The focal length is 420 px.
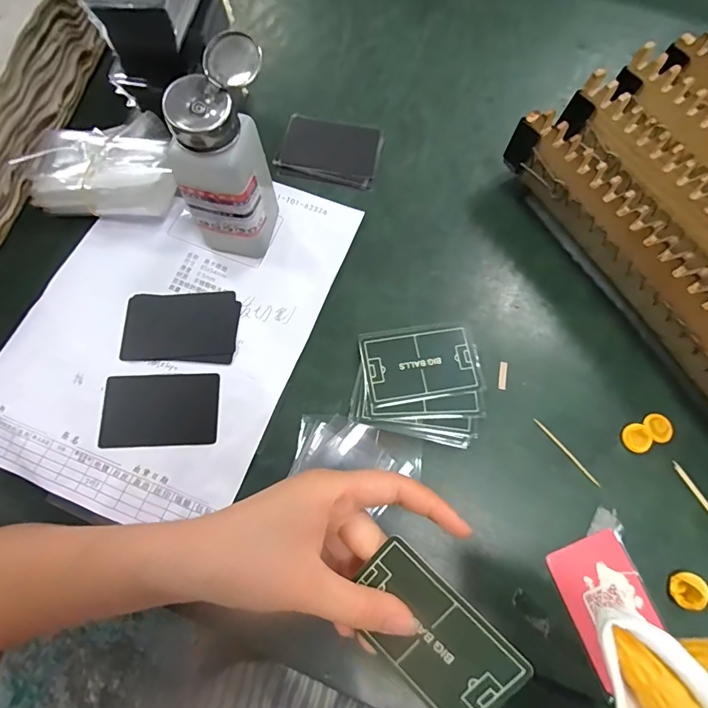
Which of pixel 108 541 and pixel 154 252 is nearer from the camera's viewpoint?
pixel 108 541

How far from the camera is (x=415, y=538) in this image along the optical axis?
0.295m

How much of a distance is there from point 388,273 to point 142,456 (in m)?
0.234

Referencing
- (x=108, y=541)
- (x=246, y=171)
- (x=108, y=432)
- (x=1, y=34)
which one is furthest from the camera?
(x=1, y=34)

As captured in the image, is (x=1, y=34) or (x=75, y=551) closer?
(x=75, y=551)

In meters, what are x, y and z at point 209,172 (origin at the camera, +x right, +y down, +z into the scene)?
(-0.092, -0.115, 0.269)

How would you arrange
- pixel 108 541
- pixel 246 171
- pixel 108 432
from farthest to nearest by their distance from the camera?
pixel 108 432 → pixel 246 171 → pixel 108 541

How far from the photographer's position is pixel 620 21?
45.4cm

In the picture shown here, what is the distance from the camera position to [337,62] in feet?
1.402

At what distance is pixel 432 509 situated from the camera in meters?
0.221

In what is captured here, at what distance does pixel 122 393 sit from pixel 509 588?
1.015 feet

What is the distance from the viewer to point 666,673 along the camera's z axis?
0.161m

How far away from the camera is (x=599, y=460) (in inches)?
12.37

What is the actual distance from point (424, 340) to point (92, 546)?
24.9 cm

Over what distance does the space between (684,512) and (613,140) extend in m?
0.286

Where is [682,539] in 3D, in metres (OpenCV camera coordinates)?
(0.233, 0.131, 0.299)

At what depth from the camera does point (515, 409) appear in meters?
0.323

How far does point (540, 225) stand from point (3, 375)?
45.2 cm

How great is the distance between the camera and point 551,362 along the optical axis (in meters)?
0.337

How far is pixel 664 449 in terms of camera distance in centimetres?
31.5

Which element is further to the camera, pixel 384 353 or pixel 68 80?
pixel 68 80

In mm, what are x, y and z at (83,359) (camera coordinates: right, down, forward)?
(-208, 5, 326)

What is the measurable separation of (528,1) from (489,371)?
0.428 meters
